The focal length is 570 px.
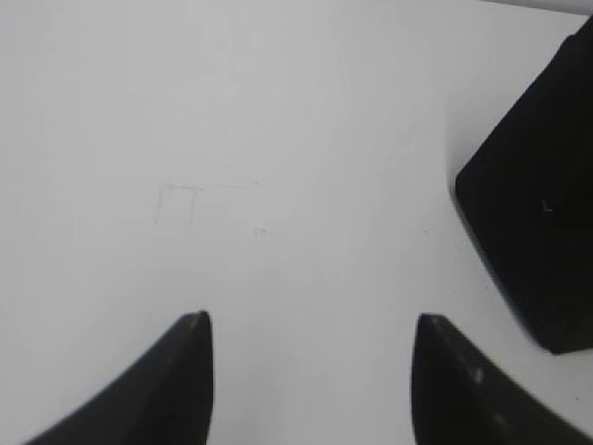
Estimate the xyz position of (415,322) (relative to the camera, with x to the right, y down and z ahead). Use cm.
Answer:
(7.4, 6.2, 35.8)

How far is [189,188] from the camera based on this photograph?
0.412 metres

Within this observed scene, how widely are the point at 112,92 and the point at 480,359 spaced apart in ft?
1.428

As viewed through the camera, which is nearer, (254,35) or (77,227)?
(77,227)

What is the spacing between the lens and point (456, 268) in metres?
0.386

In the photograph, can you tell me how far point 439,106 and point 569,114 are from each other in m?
0.184

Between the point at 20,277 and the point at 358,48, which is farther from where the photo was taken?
the point at 358,48

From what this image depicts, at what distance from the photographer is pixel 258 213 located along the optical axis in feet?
1.320

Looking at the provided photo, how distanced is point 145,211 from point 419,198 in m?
0.198

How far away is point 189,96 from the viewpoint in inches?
18.69

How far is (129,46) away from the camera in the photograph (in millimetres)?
511

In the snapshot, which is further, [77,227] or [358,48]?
[358,48]

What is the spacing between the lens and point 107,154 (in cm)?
42.7

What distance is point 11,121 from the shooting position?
0.441m

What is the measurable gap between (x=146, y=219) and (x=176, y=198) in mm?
27

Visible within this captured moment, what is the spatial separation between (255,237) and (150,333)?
9.4cm

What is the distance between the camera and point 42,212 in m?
0.390

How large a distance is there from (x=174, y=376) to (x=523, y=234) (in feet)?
1.013

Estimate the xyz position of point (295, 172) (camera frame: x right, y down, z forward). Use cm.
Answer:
(-0.1, -3.7, 42.9)

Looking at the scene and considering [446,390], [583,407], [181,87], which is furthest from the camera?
[181,87]

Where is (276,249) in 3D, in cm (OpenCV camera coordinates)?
(-1.3, 1.8, 38.4)

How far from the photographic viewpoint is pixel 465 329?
1.172 ft

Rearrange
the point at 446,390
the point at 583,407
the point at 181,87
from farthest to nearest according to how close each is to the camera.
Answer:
1. the point at 181,87
2. the point at 583,407
3. the point at 446,390
